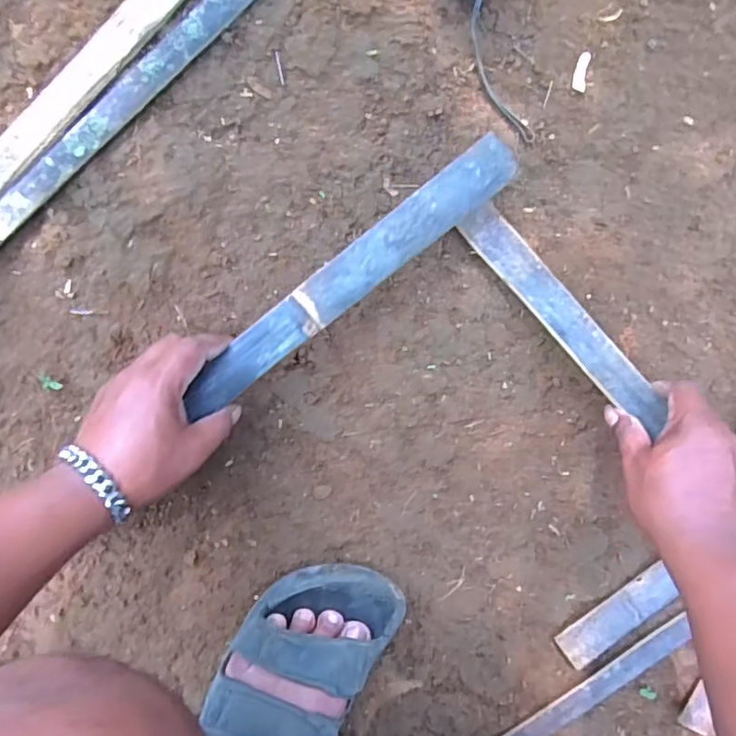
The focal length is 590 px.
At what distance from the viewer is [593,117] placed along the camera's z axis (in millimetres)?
496

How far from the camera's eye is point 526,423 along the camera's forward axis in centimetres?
51.8

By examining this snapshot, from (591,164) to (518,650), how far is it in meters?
0.437

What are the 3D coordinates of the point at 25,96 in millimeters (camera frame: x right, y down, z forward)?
(-266, -211, 453)

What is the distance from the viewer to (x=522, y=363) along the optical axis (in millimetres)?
506

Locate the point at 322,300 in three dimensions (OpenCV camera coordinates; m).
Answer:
(-0.035, -0.051, 0.441)

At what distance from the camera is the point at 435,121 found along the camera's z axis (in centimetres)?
47.9

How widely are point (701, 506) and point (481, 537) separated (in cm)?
19.0

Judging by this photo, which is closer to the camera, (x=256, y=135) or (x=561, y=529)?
(x=256, y=135)

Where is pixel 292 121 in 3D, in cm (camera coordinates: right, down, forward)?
(-6.1, -19.9, 47.5)

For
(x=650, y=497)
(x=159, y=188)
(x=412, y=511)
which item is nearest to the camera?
(x=650, y=497)

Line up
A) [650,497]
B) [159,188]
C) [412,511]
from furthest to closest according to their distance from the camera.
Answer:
[412,511]
[159,188]
[650,497]

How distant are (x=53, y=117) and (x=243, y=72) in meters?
0.149

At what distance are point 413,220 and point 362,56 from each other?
5.73 inches

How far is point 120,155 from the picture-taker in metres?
0.462

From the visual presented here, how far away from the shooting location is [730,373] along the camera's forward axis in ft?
1.739

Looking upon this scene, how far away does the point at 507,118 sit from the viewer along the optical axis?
0.482 m

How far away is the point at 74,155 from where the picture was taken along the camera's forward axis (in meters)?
0.451

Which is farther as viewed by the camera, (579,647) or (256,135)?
(579,647)

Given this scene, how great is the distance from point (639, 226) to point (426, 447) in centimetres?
26.4

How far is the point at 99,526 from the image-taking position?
1.218 ft

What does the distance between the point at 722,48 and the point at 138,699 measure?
0.615 m

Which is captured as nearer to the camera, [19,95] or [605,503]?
[19,95]
